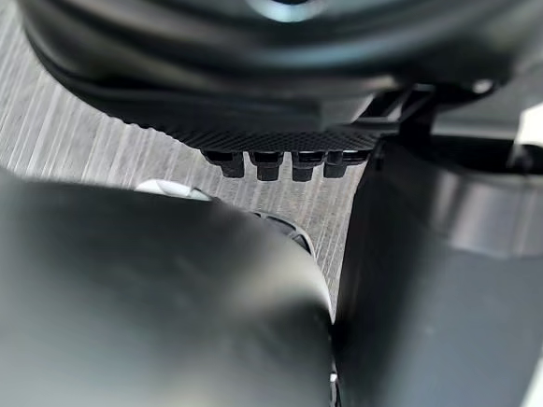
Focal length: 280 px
Estimate depth: the spot at pixel (193, 208).
Somewhere near 8.6 centimetres.
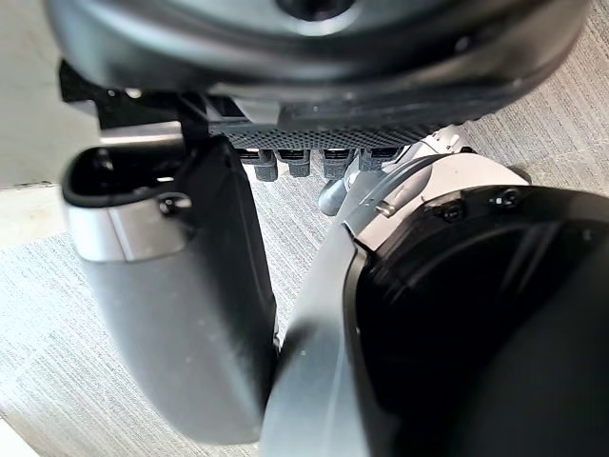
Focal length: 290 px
Estimate depth: the spot at pixel (579, 351).
Somewhere near 5.1 centimetres.
